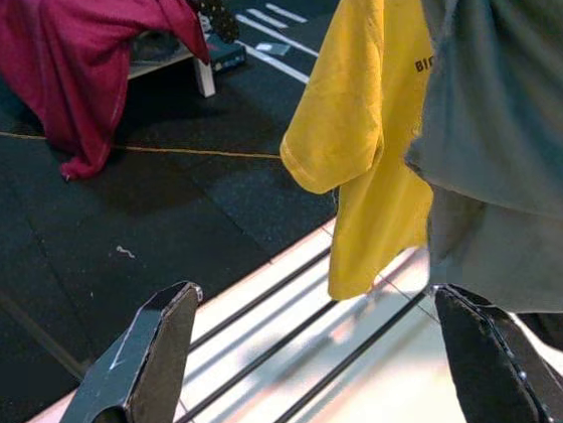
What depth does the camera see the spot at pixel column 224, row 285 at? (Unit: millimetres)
1006 mm

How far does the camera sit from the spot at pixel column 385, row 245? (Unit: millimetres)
630 mm

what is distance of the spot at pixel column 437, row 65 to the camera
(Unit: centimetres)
25.8 cm

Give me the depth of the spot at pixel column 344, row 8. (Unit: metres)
0.396 m

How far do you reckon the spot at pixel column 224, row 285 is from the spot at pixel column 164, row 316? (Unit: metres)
0.943 m

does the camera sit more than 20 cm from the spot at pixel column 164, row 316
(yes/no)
no

